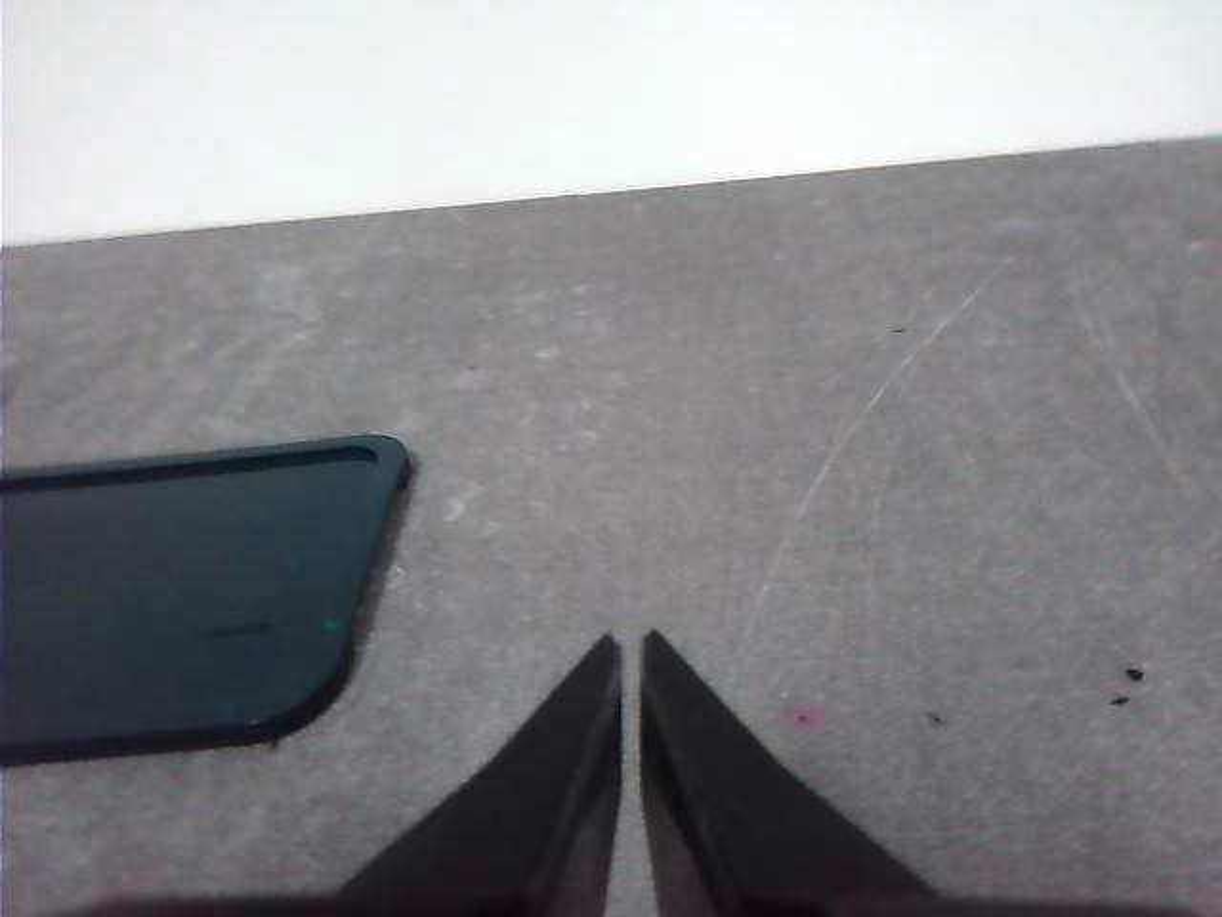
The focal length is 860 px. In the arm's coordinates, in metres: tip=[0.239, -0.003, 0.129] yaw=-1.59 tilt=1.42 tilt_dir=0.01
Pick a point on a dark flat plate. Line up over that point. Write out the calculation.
Dark flat plate: at (182, 583)
Going straight down, the gripper lands: below the image
Offset right in the image ~ -0.182 m
Offset up in the image ~ 0.165 m
Image right, in the arm's axes = (cos(yaw), sin(yaw)) = (cos(-1.59), sin(-1.59)) = (-0.019, -1.000)
Image up, in the arm's axes = (-sin(yaw), cos(yaw)) = (1.000, -0.019)
Move = offset right * image right + offset up * image up = -0.182 * (-0.019, -1.000) + 0.165 * (1.000, -0.019) = (0.168, 0.179) m
New position = tip + move = (0.239, -0.003) + (0.168, 0.179) = (0.407, 0.176) m
Length of the move = sqrt(0.168**2 + 0.179**2) = 0.245 m
Lined up before moving (within 0.02 m)? 0.245 >= 0.02, so no
